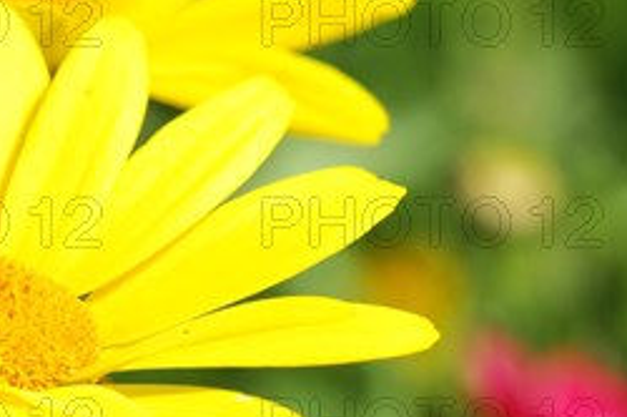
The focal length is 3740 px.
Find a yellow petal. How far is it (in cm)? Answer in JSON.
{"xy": [279, 337], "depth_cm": 24.5}
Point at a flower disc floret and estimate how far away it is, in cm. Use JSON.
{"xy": [3, 312], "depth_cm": 25.2}
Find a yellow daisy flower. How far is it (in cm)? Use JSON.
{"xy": [13, 237], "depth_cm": 27.0}
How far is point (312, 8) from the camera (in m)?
0.306
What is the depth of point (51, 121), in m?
0.275
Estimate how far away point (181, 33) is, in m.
0.310
